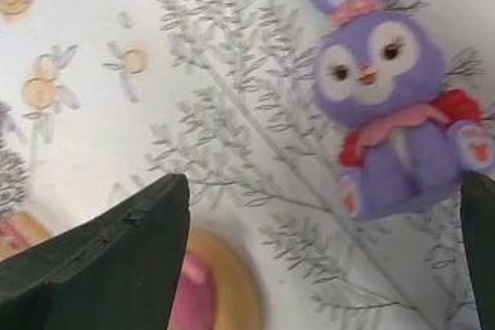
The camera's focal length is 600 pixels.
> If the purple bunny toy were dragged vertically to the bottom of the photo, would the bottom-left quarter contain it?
no
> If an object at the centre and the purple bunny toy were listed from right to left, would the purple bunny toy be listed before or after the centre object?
before
